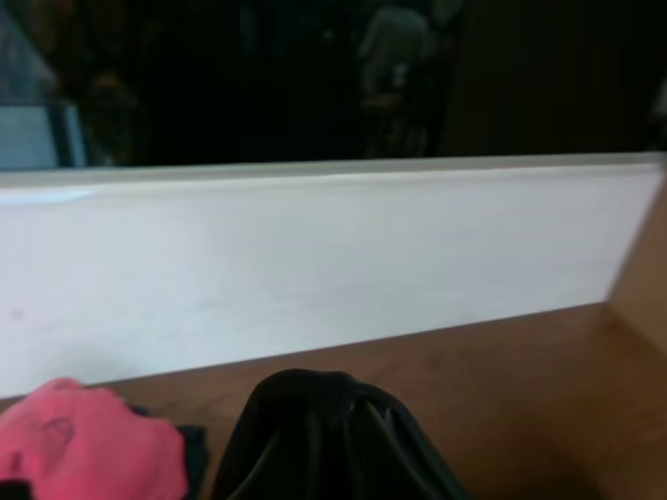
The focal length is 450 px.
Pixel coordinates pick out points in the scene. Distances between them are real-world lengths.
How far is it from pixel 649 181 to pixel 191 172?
3.095 feet

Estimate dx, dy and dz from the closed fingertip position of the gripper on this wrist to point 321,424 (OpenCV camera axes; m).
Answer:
(-0.001, -0.005, -0.021)

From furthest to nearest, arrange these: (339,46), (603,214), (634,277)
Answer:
(634,277)
(603,214)
(339,46)

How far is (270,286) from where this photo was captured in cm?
79.6

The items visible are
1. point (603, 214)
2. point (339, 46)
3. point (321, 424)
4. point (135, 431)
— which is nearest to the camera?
point (321, 424)

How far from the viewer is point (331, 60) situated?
0.911 m

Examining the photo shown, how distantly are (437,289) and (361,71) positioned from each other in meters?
0.479

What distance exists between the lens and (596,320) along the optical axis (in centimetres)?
108.0

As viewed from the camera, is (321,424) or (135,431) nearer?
(321,424)

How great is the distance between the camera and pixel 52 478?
19.58 inches

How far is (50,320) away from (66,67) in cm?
42.7

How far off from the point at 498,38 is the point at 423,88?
17.9 cm

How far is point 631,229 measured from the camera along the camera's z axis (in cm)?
103.6

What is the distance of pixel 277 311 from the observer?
2.723 feet

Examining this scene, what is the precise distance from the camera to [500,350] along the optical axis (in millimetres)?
956

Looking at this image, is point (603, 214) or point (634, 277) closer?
point (603, 214)

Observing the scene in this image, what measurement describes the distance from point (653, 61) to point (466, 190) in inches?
24.74

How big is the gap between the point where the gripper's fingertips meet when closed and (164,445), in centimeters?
59.4

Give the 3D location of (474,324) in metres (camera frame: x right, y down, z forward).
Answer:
(0.321, 0.170, 1.027)

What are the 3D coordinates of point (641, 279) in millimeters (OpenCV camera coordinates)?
(714, 70, 1039)

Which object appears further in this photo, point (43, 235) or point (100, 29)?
point (100, 29)

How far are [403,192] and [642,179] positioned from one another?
57.2 centimetres

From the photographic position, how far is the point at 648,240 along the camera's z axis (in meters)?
1.021

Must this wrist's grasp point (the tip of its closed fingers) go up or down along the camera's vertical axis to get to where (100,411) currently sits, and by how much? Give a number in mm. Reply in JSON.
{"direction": "down", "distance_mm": 178}

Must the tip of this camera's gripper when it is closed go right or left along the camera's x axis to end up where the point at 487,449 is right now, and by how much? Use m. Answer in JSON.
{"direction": "right", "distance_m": 0.257}

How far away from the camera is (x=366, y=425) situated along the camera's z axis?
0.073 metres

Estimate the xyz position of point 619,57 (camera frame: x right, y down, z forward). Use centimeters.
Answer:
(64.0, -43.2, 100.5)
